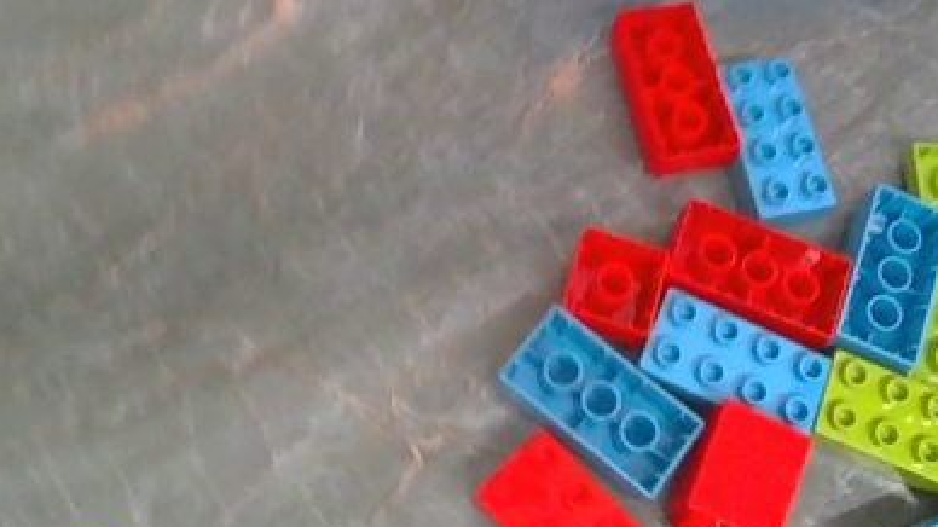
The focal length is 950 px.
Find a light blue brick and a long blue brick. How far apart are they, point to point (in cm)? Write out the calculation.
Light blue brick: pixel (564, 375), depth ≈ 32.3 cm
Long blue brick: pixel (898, 233), depth ≈ 36.0 cm
Gap across the image ≈ 13.6 cm
Depth gap = 36.0 - 32.3 = 3.7 cm
Total distance = √(gap across the image² + depth gap²) = √(13.6² + 3.7²) = 14.1 cm
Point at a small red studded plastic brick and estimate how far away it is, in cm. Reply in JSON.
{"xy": [549, 504], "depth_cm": 30.4}
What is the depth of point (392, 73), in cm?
36.7
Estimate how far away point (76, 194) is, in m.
0.332
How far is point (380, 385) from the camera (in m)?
0.327
